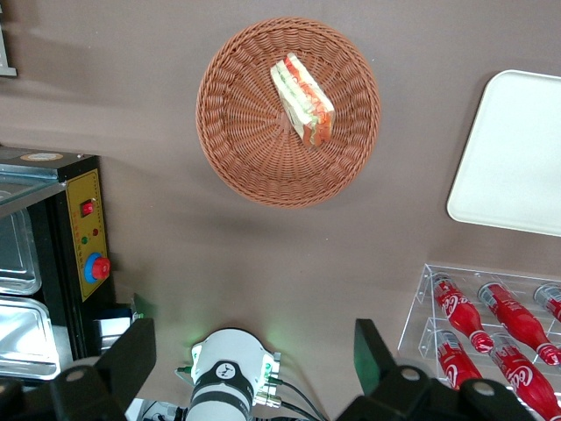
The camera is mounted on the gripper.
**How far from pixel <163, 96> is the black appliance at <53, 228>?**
That's roughly 28.1 cm.

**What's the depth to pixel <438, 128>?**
The depth is 58.9 cm.

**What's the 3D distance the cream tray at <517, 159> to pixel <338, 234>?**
approx 34.3 cm

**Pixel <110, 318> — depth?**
Roughly 67.5 cm.

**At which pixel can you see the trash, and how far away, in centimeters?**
I don't see the trash anywhere in the frame.

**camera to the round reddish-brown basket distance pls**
Depth: 60.4 cm.

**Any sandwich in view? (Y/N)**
Y.

